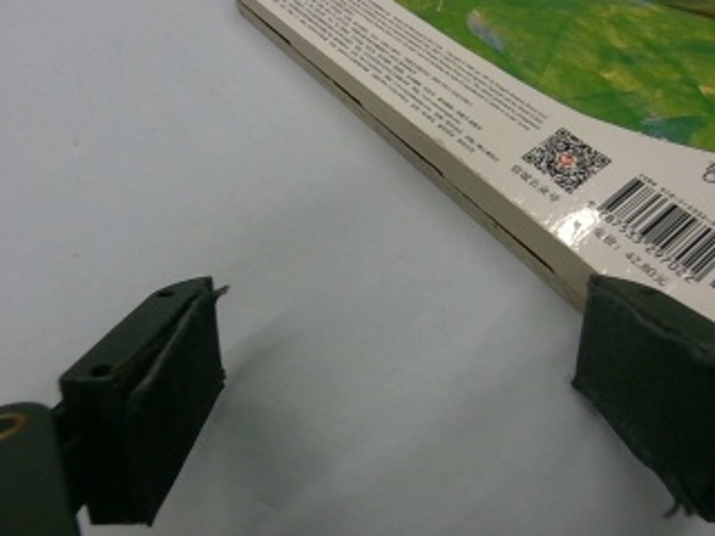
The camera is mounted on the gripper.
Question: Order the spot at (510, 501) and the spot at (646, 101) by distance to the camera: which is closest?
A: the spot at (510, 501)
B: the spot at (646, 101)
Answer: A: the spot at (510, 501)

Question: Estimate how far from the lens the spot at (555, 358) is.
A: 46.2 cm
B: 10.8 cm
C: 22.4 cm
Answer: B: 10.8 cm

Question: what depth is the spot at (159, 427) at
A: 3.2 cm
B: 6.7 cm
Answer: B: 6.7 cm

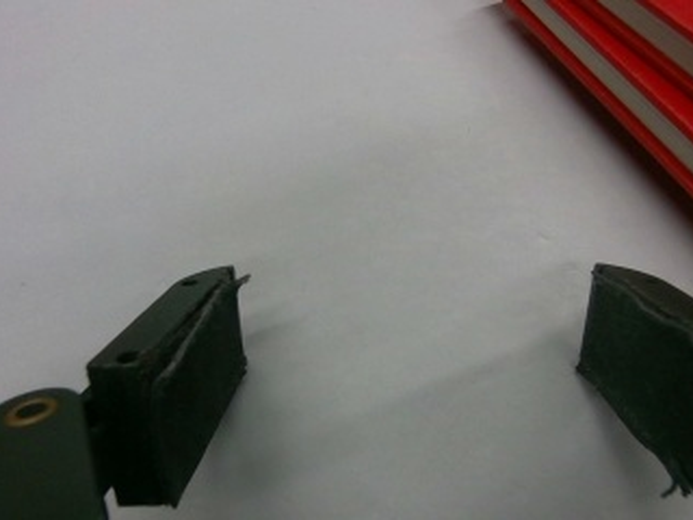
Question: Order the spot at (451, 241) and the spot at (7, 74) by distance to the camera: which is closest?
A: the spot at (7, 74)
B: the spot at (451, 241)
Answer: B: the spot at (451, 241)

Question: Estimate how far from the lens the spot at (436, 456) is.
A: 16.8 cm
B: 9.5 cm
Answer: B: 9.5 cm

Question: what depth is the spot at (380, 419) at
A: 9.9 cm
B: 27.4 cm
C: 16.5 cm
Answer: A: 9.9 cm

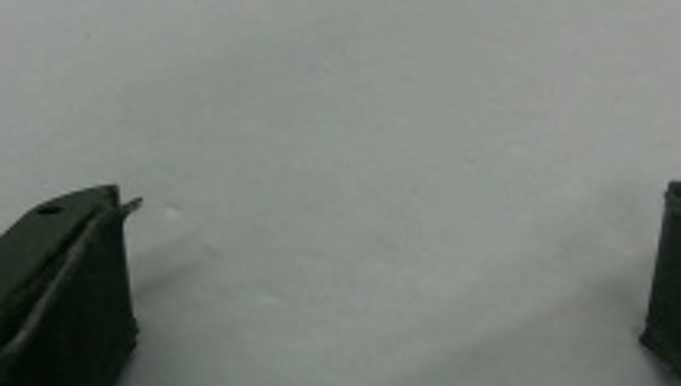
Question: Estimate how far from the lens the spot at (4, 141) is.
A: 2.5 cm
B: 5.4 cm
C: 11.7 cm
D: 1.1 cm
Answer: C: 11.7 cm

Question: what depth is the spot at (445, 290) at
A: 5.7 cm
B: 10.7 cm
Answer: B: 10.7 cm

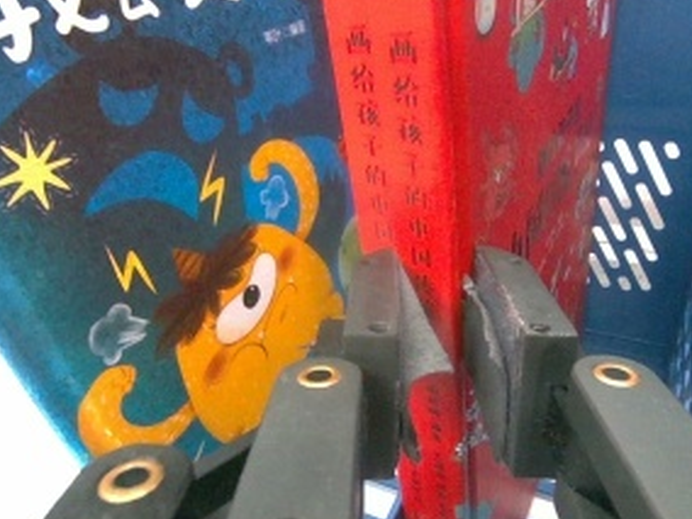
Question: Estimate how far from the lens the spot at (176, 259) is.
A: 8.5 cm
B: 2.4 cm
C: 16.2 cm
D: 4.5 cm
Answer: C: 16.2 cm

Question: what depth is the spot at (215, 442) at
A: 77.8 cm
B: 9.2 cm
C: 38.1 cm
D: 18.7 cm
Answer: D: 18.7 cm

